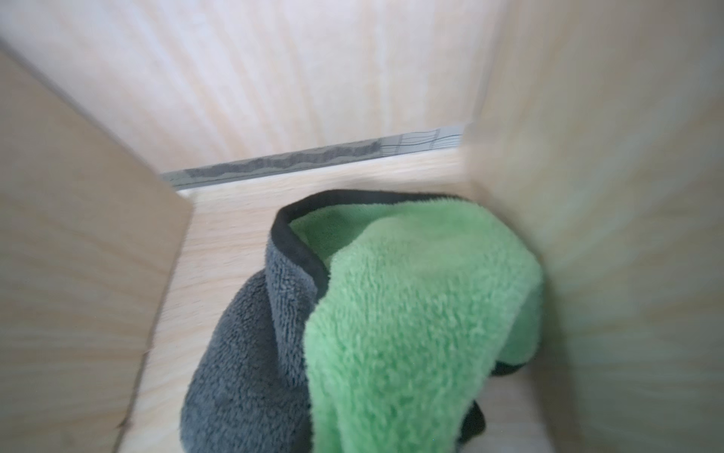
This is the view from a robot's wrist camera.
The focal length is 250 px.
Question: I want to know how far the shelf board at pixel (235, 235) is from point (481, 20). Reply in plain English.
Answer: The shelf board at pixel (235, 235) and point (481, 20) sit about 0.163m from each other.

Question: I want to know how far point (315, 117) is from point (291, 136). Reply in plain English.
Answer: Point (315, 117) and point (291, 136) sit about 0.018m from each other.

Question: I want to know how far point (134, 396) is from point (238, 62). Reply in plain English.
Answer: Point (134, 396) and point (238, 62) sit about 0.158m from each other.

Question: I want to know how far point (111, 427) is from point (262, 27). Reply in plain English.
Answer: Point (111, 427) and point (262, 27) sit about 0.177m from each other.

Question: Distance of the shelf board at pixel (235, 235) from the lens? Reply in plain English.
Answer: The picture puts the shelf board at pixel (235, 235) at a depth of 0.163m.

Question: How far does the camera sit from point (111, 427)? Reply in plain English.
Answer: The camera is separated from point (111, 427) by 0.116m.

